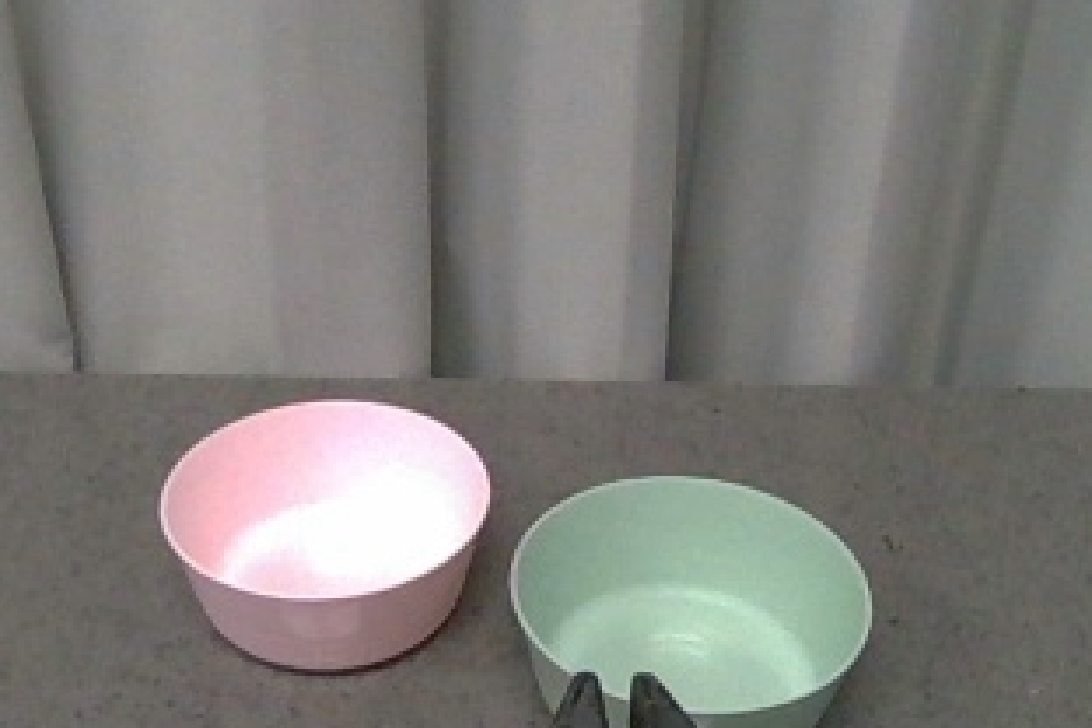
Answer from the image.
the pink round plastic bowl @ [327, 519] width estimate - 11.4 centimetres
